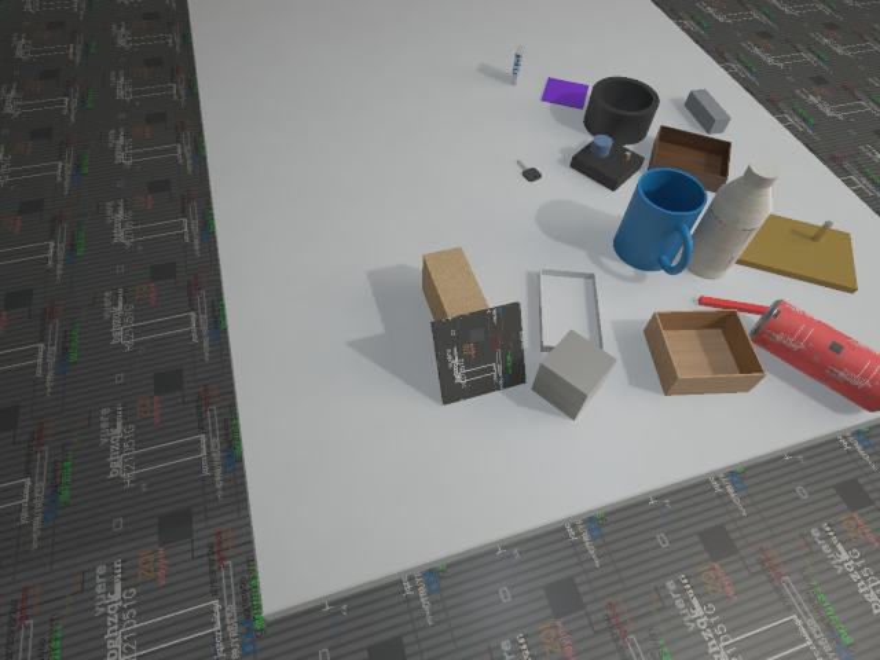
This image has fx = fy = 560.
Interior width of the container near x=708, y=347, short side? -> 3 inches
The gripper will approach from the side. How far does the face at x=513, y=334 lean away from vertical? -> 32 deg
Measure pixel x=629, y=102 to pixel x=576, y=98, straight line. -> 3 inches
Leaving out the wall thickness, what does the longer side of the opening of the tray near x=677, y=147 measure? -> 4 inches
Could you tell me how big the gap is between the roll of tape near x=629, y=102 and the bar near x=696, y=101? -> 3 inches
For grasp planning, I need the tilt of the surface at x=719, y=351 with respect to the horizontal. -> 0 deg
